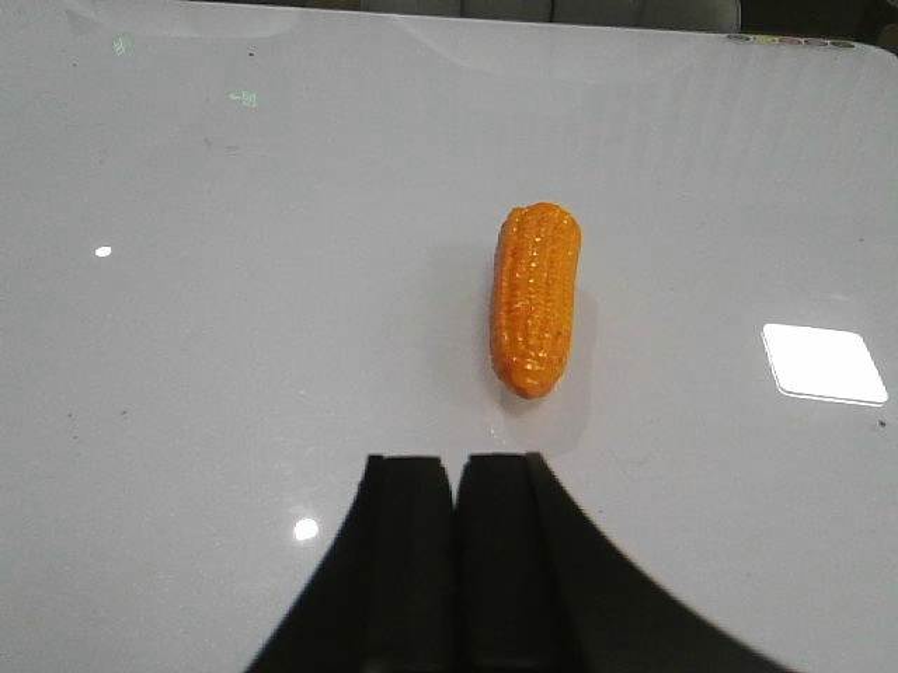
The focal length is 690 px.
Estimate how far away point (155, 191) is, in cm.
46.3
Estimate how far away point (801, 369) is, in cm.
35.0
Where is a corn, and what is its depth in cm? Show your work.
Location: (533, 297)
Opposite edges: (493, 296), (574, 304)
Apparent size = sqrt((574 - 493)**2 + (304 - 296)**2) = 81 px
True size ~ 4.0 cm
Distance = focal length * true size / apparent size = 690 * 4.0 / 81 = 34.1 cm
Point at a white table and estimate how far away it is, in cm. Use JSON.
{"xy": [254, 281], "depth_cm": 39.0}
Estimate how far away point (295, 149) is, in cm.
52.3
